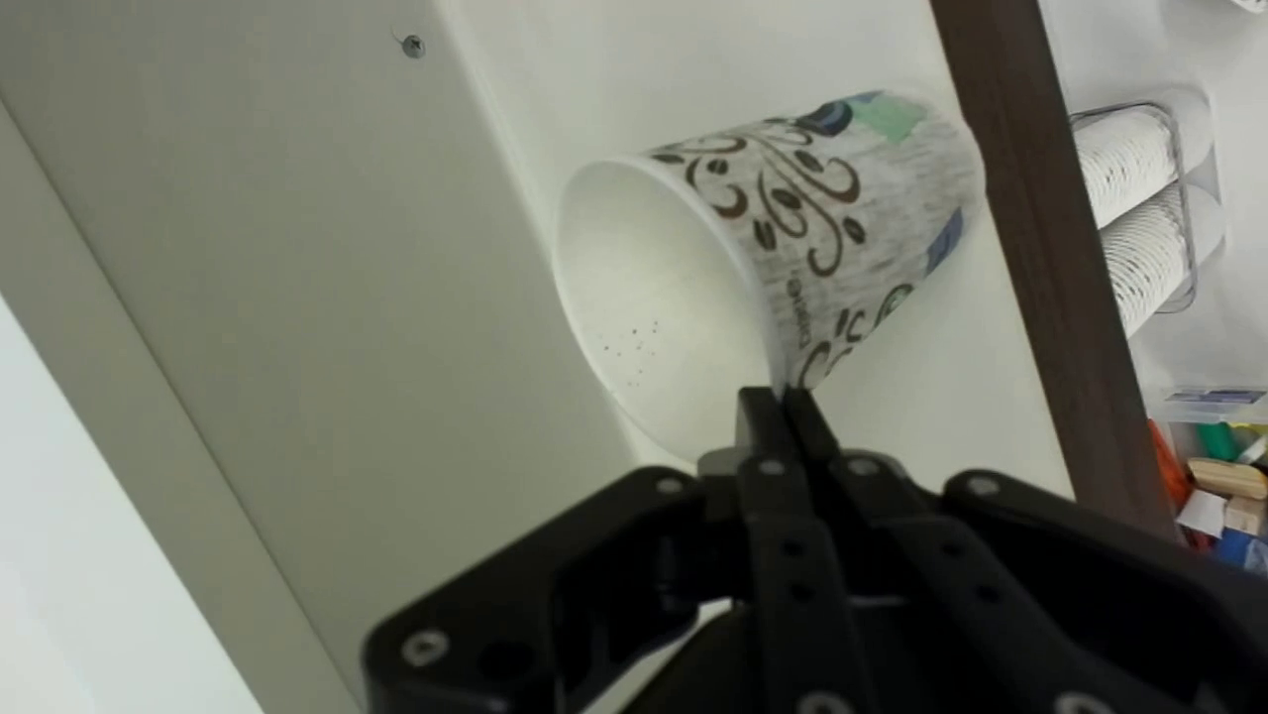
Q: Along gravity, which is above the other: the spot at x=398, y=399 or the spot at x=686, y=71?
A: the spot at x=398, y=399
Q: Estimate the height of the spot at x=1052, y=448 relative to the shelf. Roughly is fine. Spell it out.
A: zero centimetres
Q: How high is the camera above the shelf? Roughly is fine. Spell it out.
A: twenty-two centimetres
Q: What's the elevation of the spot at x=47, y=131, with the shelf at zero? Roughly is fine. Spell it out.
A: twenty-two centimetres
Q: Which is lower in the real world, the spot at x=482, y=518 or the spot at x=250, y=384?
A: the spot at x=482, y=518
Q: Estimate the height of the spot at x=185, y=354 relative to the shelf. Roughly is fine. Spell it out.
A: twenty-one centimetres
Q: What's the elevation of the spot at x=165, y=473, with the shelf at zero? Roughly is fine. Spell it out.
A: twenty-five centimetres
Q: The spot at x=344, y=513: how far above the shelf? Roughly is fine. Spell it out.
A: nineteen centimetres
